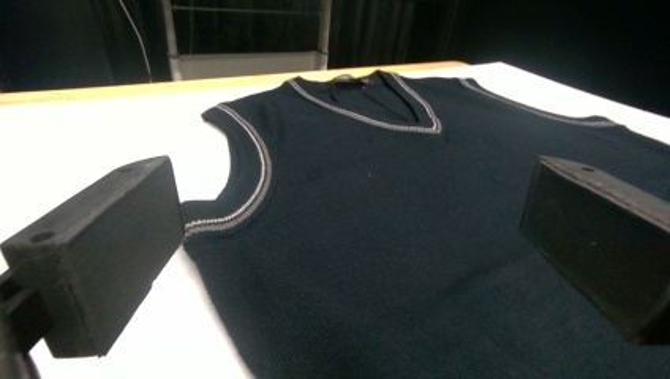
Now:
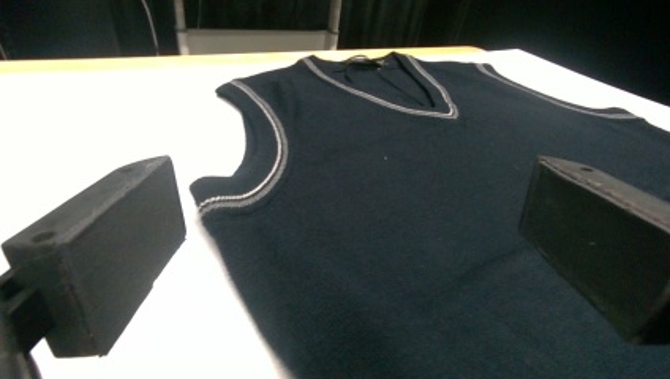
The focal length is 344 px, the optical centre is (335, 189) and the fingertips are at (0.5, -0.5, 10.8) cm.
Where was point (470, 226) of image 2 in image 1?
[454, 239]
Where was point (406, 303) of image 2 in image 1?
[389, 321]
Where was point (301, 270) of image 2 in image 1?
[282, 291]
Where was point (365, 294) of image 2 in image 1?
[347, 313]
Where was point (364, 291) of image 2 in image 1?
[345, 310]
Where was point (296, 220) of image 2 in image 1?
[278, 240]
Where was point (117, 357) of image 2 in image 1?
out of view
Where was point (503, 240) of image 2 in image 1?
[487, 252]
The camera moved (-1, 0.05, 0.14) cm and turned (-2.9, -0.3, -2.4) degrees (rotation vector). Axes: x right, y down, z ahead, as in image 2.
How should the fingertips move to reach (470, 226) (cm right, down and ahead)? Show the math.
In image 1: (454, 239)
Lens distortion: small
Corrected for the turn = (454, 239) rotated by (2.9, 0.3, 2.4) degrees = (453, 226)
Parallax in x = 453 - 470 = -17 px
Pixels from centre = 453 - 335 = 118 px
Depth = (focal length · move right - pixels from centre · move ahead) / parallax = (344 · (-1) - 118 · 0.14) / (-17) = (-344 - 16.52) / (-17) = -360.52 / (-17) = 21.2 cm
Right of the camera = (x - centre x) · depth / focal length = (470 - 335) · 21.2 / 344 = 8.3 cm
Down from the camera = (y - centre y) · depth / focal length = (226 - 189) · 21.2 / 344 = 2.3 cm
From the fingertips = (right, down, depth) - fingertips = (8.3, 2.3, 21.2) - (0.5, -0.5, 10.8) = (7.8, 2.8, 10.4) cm
Between the fingers? no
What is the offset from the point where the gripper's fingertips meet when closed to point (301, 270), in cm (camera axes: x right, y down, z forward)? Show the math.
In image 1: (282, 291)
Lens distortion: small
Corrected for the turn = (282, 291) rotated by (2.9, 0.3, 2.4) degrees = (281, 270)
Parallax in x = 281 - 301 = -20 px
Pixels from centre = 281 - 335 = -54 px
Depth = (focal length · move right - pixels from centre · move ahead) / parallax = (344 · (-1) - (-54) · 0.14) / (-20) = (-344 - (-7.56)) / (-20) = -336.44 / (-20) = 16.8 cm
Right of the camera = (x - centre x) · depth / focal length = (301 - 335) · 16.8 / 344 = -1.7 cm
Down from the camera = (y - centre y) · depth / focal length = (270 - 189) · 16.8 / 344 = 4.0 cm
From the fingertips = (right, down, depth) - fingertips = (-1.7, 4.0, 16.8) - (0.5, -0.5, 10.8) = (-2.2, 4.5, 6.0) cm
Between the fingers? no
